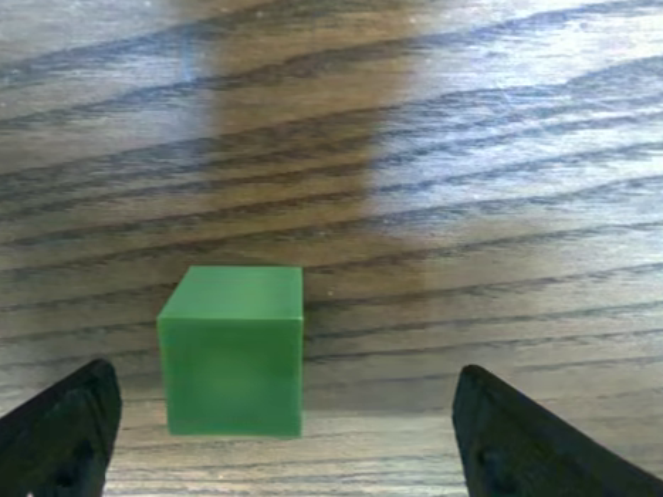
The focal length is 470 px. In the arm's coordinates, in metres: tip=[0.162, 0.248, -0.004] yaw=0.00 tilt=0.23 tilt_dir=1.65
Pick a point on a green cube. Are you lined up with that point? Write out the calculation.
Green cube: at (232, 350)
Going straight down, the gripper lands at: (286, 389)
Gap right in the image ≈ -0.010 m
Gap up in the image ≈ 0.014 m
Image right, in the arm's axes = (cos(yaw), sin(yaw)) = (cos(0.00), sin(0.00)) = (1.000, 0.000)
Image up, in the arm's axes = (-sin(yaw), cos(yaw)) = (0.000, 1.000)
Move = gap right × image right + gap up × image up = -0.010 × (1.000, 0.000) + 0.014 × (0.000, 1.000) = (-0.010, 0.014) m
New position = tip + move = (0.162, 0.248) + (-0.010, 0.014) = (0.152, 0.262) m
Length of the move = √((-0.010)² + 0.014²) = 0.017 m
Lined up (within 0.02 m)? 0.017 < 0.02, so yes
